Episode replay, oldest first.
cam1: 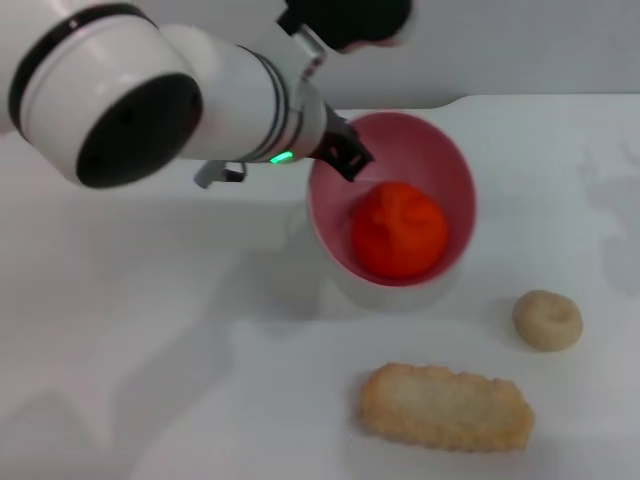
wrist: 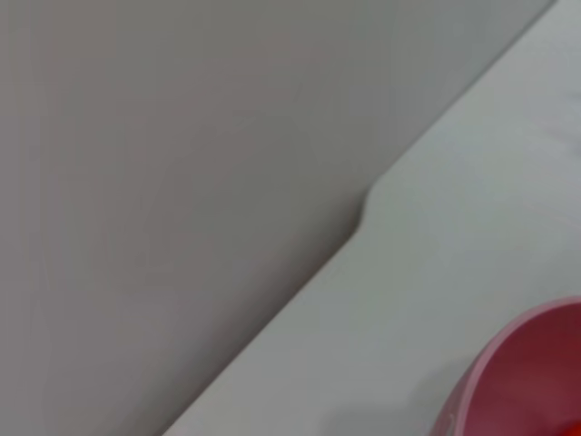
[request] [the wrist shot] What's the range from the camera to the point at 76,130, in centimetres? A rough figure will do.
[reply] 29 centimeters
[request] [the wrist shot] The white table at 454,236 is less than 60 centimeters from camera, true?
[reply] Yes
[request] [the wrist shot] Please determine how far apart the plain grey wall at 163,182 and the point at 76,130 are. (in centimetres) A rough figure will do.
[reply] 7 centimeters
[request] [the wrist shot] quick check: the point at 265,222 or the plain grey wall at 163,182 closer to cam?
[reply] The plain grey wall at 163,182
